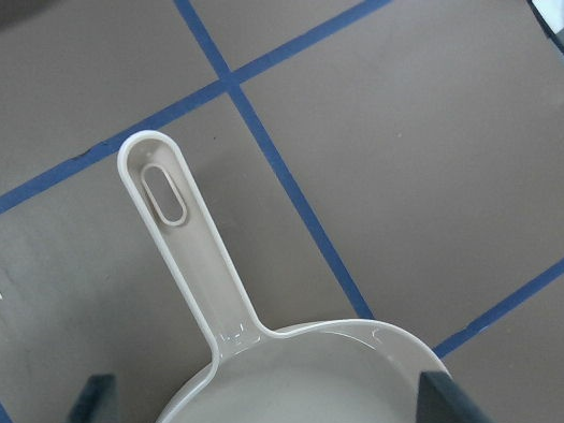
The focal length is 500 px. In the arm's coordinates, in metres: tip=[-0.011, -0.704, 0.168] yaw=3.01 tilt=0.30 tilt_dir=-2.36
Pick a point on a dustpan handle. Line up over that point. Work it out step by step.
Dustpan handle: at (152, 165)
Spot straight below the gripper: (210, 327)
Error right in the image: about -0.035 m
Error up in the image: about 0.101 m
Image right, in the arm's axes = (cos(yaw), sin(yaw)) = (cos(3.01), sin(3.01)) = (-0.991, 0.131)
Image up, in the arm's axes = (-sin(yaw), cos(yaw)) = (-0.131, -0.991)
Move = error right * image right + error up * image up = -0.035 * (-0.991, 0.131) + 0.101 * (-0.131, -0.991) = (0.021, -0.105) m
Target = tip + move = (-0.011, -0.704) + (0.021, -0.105) = (0.010, -0.809) m
Distance to move = sqrt(0.021^2 + (-0.105)^2) = 0.107 m
Already lined up (within 0.02 m)? 0.107 >= 0.02, so no
